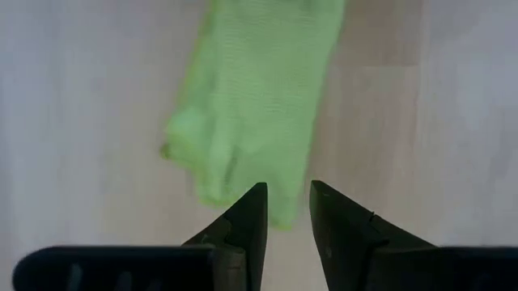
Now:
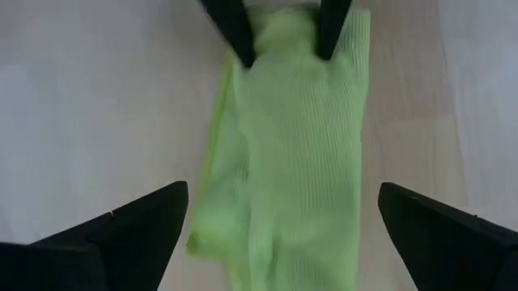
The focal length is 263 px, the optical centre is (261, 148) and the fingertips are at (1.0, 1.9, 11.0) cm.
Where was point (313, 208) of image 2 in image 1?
[270, 124]
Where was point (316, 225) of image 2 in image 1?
[271, 137]
